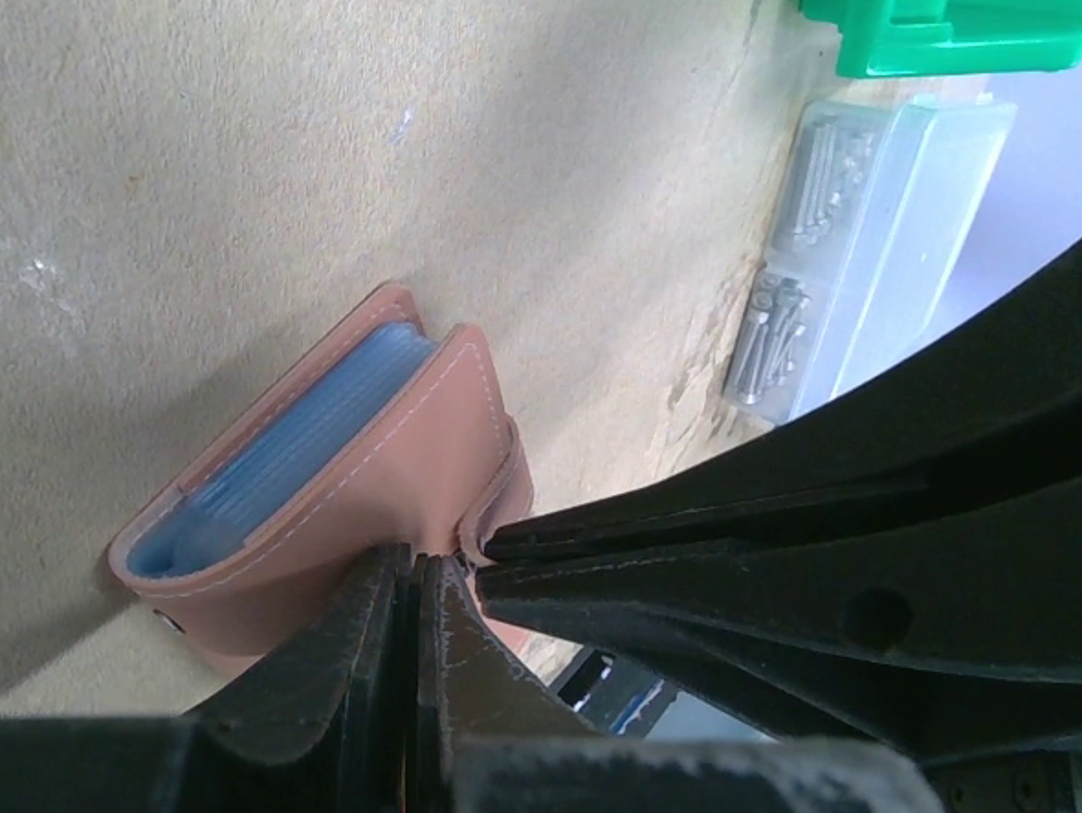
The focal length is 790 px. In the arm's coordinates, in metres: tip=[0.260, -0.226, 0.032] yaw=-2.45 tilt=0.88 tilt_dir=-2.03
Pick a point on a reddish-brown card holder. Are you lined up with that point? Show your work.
Reddish-brown card holder: at (380, 485)
Where the gripper would land if it went straight down: (312, 502)
Gap right in the image ~ -0.005 m, ignoring height (the point only appears right of the landing spot because of the viewpoint)
Gap up in the image ~ 0.019 m
Image right, in the arm's axes = (cos(yaw), sin(yaw)) = (cos(-2.45), sin(-2.45)) = (-0.770, -0.638)
Image up, in the arm's axes = (-sin(yaw), cos(yaw)) = (0.638, -0.770)
Move = gap right * image right + gap up * image up = -0.005 * (-0.770, -0.638) + 0.019 * (0.638, -0.770) = (0.016, -0.011) m
Goal = tip + move = (0.260, -0.226) + (0.016, -0.011) = (0.276, -0.237) m
Length of the move = sqrt(0.016**2 + (-0.011)**2) = 0.019 m
Lined up (within 0.02 m)? 0.019 < 0.02, so yes
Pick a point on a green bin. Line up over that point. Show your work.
Green bin: at (949, 26)
Where the gripper would land if it went straight down: (312, 502)
Gap right in the image ~ 0.206 m
Gap up in the image ~ 0.085 m
Image right, in the arm's axes = (cos(yaw), sin(yaw)) = (cos(-2.45), sin(-2.45)) = (-0.770, -0.638)
Image up, in the arm's axes = (-sin(yaw), cos(yaw)) = (0.638, -0.770)
Move = gap right * image right + gap up * image up = 0.206 * (-0.770, -0.638) + 0.085 * (0.638, -0.770) = (-0.104, -0.197) m
Goal = tip + move = (0.260, -0.226) + (-0.104, -0.197) = (0.156, -0.423) m
Length of the move = sqrt((-0.104)**2 + (-0.197)**2) = 0.223 m
Lined up to begin with (within 0.02 m)? 0.223 >= 0.02, so no
